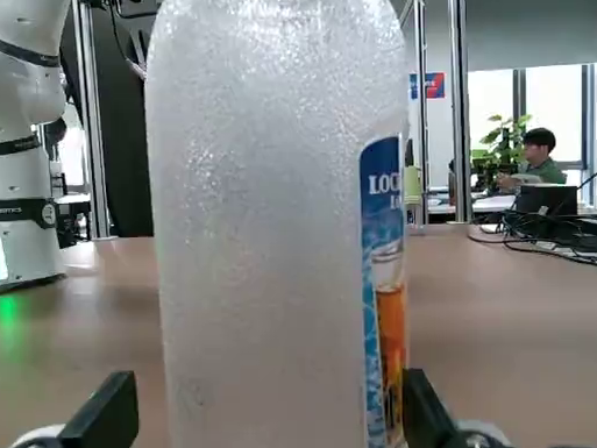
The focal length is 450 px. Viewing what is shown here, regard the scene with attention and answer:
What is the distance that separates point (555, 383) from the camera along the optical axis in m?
0.34

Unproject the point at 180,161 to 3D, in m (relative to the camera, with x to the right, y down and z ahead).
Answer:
(-0.034, -0.018, 0.128)

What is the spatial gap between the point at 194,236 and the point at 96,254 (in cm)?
114.4

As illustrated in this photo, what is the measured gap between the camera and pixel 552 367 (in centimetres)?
37.1

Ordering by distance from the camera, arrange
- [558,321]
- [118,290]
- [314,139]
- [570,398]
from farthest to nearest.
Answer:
[118,290] → [558,321] → [570,398] → [314,139]

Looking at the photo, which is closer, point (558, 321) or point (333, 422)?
point (333, 422)

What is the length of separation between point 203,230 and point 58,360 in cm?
39.3

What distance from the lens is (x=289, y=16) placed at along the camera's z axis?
12.0cm

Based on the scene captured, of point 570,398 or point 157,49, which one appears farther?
point 570,398

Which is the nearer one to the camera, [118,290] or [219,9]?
[219,9]

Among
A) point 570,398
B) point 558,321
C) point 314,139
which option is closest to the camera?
point 314,139

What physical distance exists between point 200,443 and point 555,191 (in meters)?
1.12

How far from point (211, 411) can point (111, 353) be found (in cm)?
36.4

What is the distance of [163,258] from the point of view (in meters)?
0.14

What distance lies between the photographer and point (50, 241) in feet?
2.60

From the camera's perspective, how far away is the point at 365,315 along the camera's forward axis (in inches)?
5.07

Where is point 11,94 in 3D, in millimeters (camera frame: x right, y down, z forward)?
(-459, -206, 710)

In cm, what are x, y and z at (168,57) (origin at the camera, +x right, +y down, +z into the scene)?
(-3.7, -4.8, 12.7)

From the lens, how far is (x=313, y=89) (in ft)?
0.40

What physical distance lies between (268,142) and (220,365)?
0.07 metres

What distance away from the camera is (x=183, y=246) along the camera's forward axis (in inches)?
5.19

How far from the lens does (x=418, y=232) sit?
1.24 meters

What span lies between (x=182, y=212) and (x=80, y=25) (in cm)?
151.8
